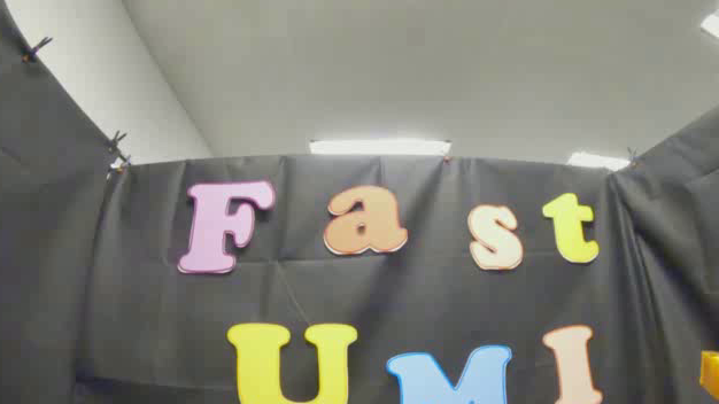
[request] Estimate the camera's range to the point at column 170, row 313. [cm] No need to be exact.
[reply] 101 cm
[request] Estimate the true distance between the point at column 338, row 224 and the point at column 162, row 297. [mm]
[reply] 650 mm
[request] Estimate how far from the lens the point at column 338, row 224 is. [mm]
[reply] 1204 mm
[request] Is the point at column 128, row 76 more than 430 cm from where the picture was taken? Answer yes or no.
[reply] no
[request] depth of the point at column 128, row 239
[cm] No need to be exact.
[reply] 116 cm
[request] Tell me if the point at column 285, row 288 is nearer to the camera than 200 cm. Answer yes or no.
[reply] yes
